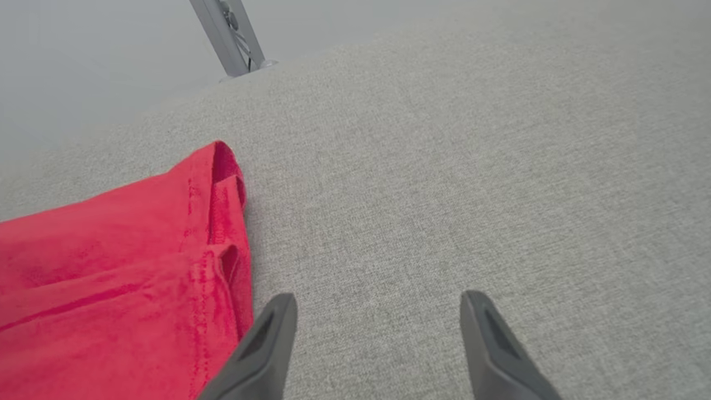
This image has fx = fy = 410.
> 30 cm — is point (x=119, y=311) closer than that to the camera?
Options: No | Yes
Yes
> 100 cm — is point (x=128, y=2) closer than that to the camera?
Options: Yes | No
Yes
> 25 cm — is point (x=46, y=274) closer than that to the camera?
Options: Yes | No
Yes
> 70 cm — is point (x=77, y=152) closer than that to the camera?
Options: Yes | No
Yes
